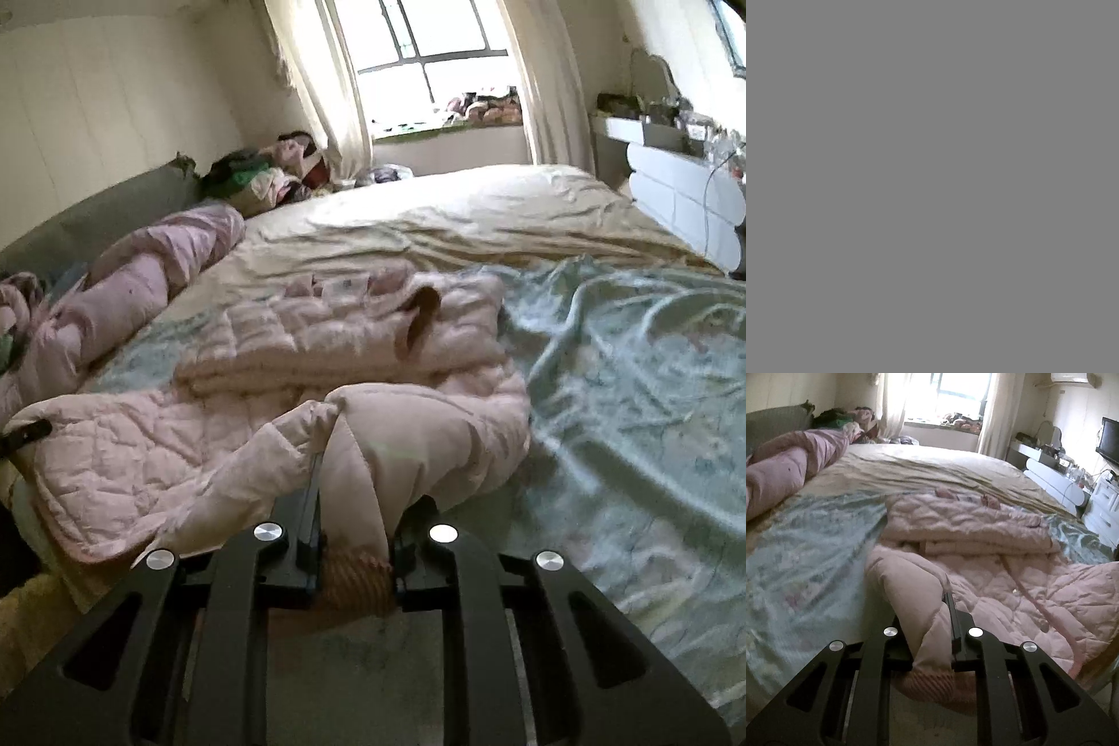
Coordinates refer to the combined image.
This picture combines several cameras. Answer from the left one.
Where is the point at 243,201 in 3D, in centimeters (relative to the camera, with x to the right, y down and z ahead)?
(-77.5, -105.2, 185.8)

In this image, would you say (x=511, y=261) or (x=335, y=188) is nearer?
(x=511, y=261)

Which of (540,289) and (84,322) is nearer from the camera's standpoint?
(540,289)

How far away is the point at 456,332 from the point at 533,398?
0.376 ft

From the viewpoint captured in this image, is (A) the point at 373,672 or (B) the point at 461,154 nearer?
(A) the point at 373,672

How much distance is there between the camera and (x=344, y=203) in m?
1.450

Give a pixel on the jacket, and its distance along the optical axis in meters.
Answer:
(254, 374), 0.456 meters

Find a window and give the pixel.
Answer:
(433,63)

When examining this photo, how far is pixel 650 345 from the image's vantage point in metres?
0.346

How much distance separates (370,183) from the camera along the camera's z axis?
7.400 ft

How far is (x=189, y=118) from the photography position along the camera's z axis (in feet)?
6.409

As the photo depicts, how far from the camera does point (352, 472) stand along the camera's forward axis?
88 millimetres

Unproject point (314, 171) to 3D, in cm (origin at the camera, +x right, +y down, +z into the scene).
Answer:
(-39.5, -144.2, 219.7)

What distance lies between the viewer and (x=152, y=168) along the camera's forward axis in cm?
175.0

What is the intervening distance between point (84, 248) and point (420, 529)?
1.913m

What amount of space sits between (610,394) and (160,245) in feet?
4.210

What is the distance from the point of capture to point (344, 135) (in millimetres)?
2213

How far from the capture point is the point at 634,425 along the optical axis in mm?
277

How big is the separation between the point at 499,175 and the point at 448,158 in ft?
4.620
